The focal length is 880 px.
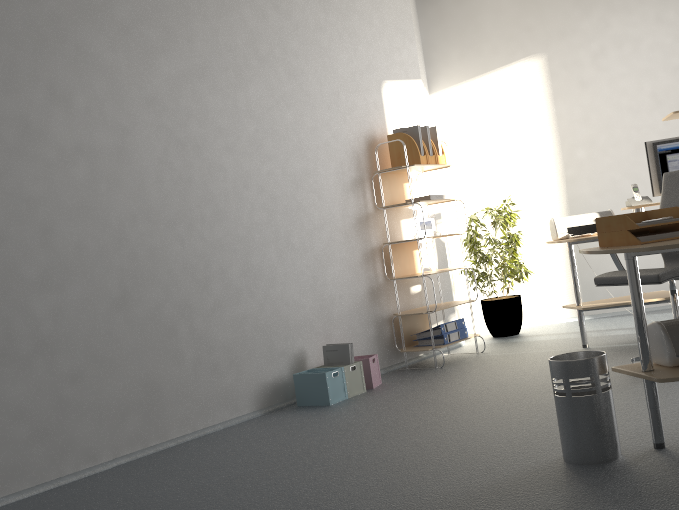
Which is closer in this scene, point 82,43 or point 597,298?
point 82,43

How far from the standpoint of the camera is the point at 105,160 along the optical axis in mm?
4440

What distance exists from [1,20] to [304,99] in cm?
216

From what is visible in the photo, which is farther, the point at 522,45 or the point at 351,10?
the point at 522,45

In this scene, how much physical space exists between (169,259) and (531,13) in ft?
14.5

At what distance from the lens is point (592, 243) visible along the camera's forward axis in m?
7.55

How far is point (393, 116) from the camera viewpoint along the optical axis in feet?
21.6

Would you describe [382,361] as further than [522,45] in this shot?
No

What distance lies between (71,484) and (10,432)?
36 cm

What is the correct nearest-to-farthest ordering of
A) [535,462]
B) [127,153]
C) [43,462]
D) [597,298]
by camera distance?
1. [535,462]
2. [43,462]
3. [127,153]
4. [597,298]

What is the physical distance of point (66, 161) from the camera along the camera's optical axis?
4257 mm

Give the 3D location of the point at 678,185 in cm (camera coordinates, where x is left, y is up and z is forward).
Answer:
(-189, 39, 487)

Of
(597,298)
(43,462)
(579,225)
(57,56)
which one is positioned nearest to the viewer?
(43,462)

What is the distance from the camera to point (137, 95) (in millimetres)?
4654

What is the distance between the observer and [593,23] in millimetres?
7490

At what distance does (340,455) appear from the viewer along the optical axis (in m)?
3.80

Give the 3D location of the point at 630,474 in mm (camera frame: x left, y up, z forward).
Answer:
(-956, -720, 2906)

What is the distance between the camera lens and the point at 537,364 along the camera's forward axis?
5.50 m

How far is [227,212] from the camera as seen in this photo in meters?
5.09

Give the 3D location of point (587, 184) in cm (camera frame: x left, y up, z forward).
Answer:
(-214, 60, 754)

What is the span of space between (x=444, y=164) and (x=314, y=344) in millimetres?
1664

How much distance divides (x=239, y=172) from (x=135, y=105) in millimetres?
803

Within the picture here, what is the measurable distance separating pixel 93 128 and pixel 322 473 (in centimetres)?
208
